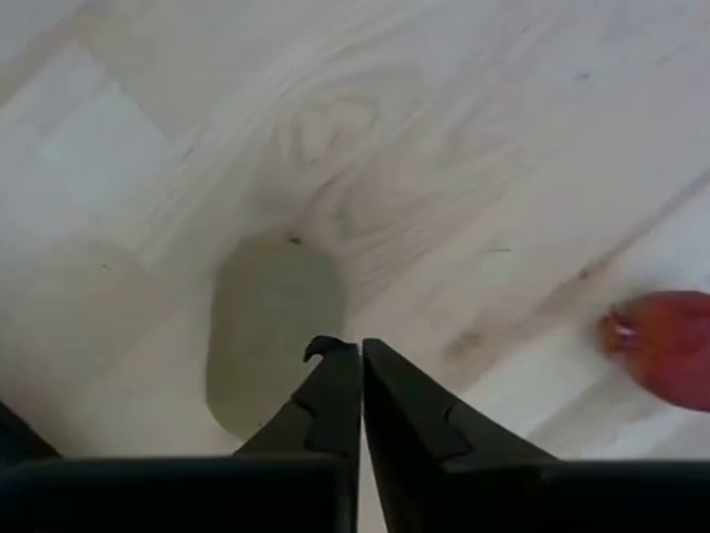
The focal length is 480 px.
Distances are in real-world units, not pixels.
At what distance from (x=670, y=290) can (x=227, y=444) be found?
0.643 ft

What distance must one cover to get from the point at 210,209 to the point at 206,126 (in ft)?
0.097

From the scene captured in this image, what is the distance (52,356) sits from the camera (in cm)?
17.6

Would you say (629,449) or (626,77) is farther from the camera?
(629,449)

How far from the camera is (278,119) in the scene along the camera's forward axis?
170 millimetres

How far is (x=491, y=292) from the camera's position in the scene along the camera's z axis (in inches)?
7.80

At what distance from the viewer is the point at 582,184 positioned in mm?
193

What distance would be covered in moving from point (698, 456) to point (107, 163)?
0.937 ft

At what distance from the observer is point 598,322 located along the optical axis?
20.9 cm

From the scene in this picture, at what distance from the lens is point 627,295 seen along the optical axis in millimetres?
208

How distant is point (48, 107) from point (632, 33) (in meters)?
0.210

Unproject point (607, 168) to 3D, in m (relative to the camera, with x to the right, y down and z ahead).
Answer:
(0.096, -0.038, 0.193)

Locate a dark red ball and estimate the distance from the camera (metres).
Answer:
(692, 351), 0.176 metres

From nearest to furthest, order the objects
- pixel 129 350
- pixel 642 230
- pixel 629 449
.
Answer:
pixel 129 350, pixel 642 230, pixel 629 449

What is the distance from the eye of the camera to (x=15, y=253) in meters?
0.165

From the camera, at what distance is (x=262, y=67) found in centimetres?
16.5

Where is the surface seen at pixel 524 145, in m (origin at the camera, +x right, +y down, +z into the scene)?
(0.063, -0.045, 0.186)

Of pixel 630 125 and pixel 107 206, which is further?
pixel 630 125
